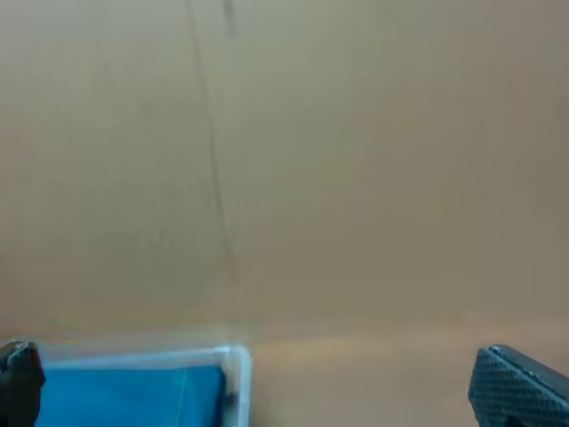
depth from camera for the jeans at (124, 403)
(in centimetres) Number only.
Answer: 52.0
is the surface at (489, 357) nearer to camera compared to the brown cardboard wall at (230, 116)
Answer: yes
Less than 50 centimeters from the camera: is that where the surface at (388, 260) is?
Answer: no
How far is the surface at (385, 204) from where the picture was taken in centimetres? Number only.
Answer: 71.5
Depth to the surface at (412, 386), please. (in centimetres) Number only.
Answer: 66.4
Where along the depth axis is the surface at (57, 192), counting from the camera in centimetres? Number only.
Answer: 69.0
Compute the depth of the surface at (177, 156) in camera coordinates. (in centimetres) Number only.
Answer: 67.4
